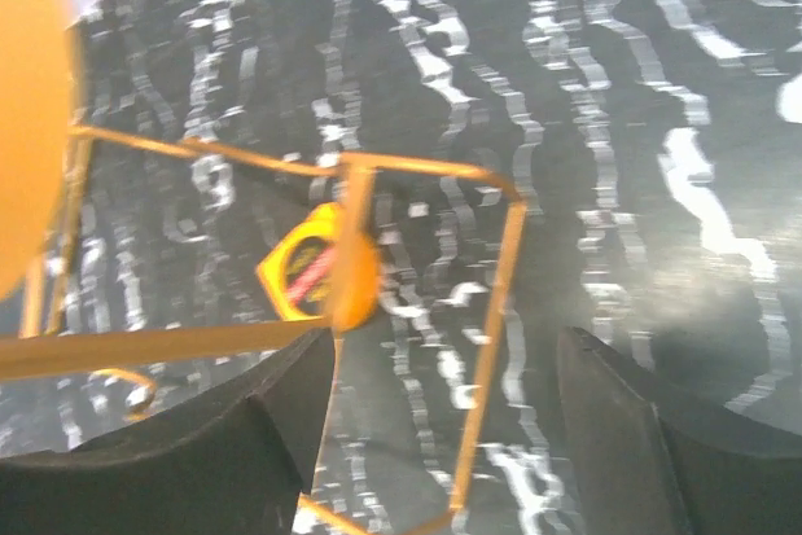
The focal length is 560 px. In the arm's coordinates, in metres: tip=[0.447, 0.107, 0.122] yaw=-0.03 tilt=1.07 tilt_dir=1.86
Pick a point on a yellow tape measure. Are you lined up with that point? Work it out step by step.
Yellow tape measure: pixel (296, 267)
Spot straight below the gripper: (550, 334)
Offset right in the image ≈ -0.125 m
Offset up in the image ≈ 0.034 m
Image right, in the arm's axes = (cos(yaw), sin(yaw)) = (cos(-0.03), sin(-0.03)) = (1.000, -0.030)
Image up, in the arm's axes = (-sin(yaw), cos(yaw)) = (0.030, 1.000)
Move = offset right × image right + offset up × image up = -0.125 × (1.000, -0.030) + 0.034 × (0.030, 1.000) = (-0.124, 0.038) m
Goal = tip + move = (0.447, 0.107) + (-0.124, 0.038) = (0.323, 0.145) m
Distance to move = √((-0.124)² + 0.038²) = 0.130 m
Lined up (within 0.02 m)? 0.130 ≥ 0.02, so no
